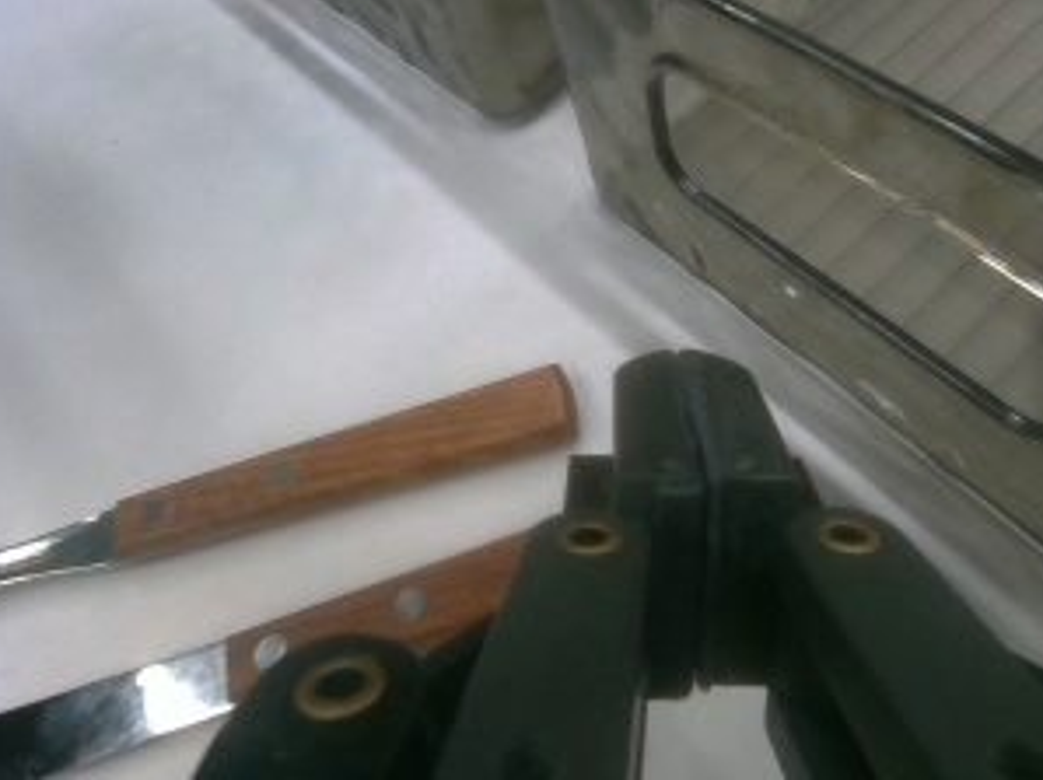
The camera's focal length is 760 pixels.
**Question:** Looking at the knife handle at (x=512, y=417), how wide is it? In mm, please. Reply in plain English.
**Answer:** Around 14 mm across.

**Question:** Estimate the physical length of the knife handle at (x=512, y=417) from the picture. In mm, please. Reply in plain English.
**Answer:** 95 mm or so.

